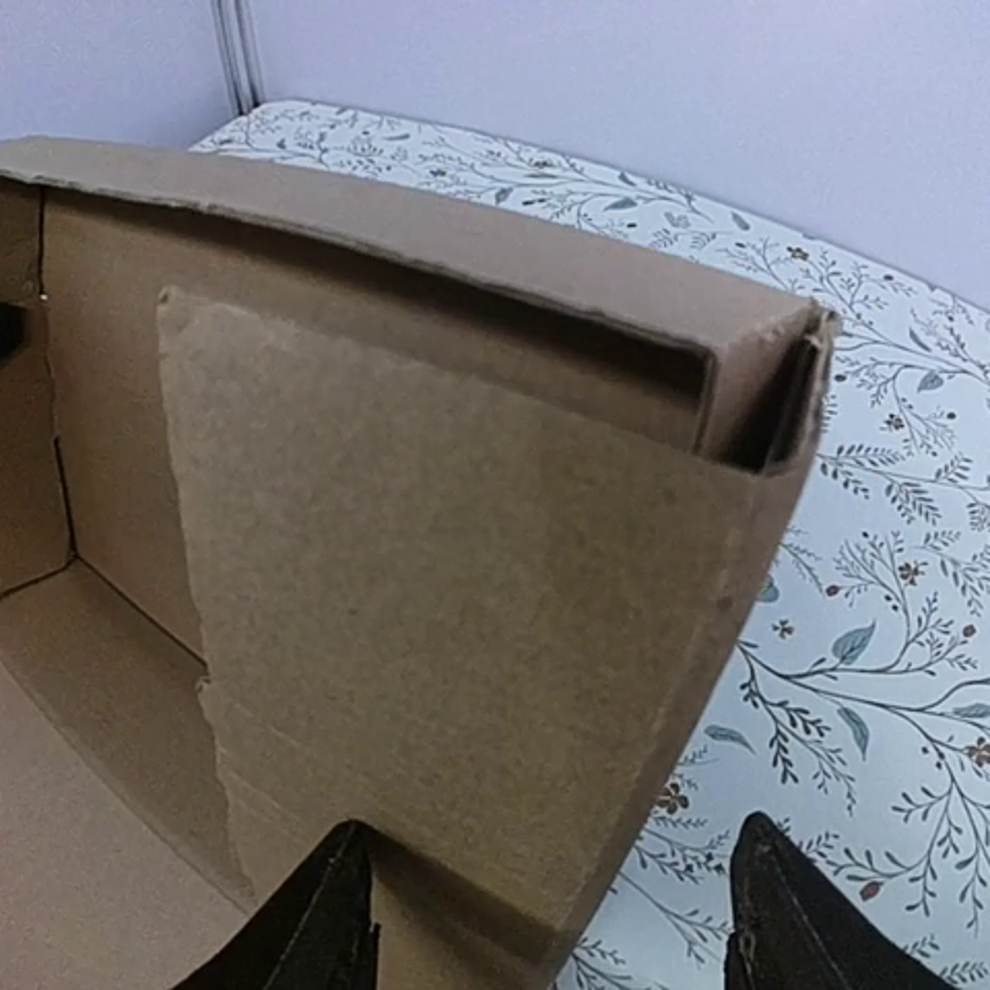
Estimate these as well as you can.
Where's the flower-patterned table cover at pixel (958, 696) relative to the claw, left or right?
=> The flower-patterned table cover? right.
What's the forward offset of the flower-patterned table cover from the fingertips along the tool axis?
=> Around 0.170 meters to go.
